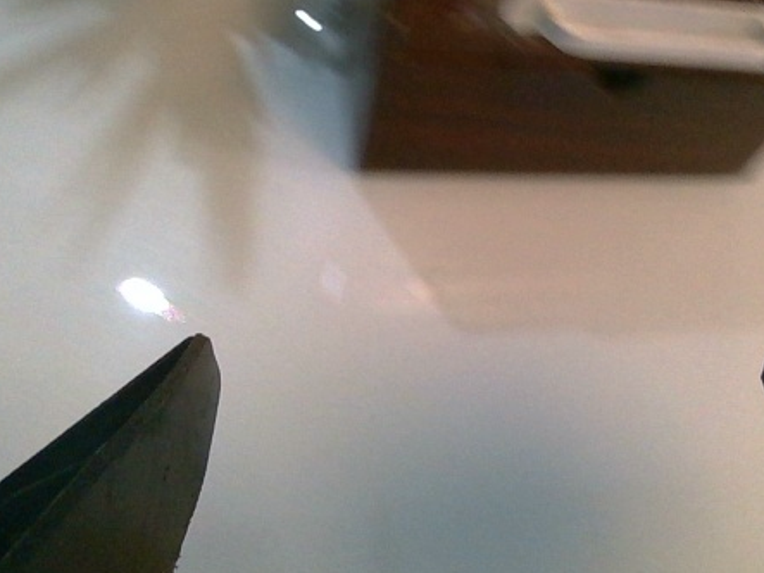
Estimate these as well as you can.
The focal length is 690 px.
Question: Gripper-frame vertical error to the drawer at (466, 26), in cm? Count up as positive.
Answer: -3.0

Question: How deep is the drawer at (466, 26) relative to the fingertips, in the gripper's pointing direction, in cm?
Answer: 30.6

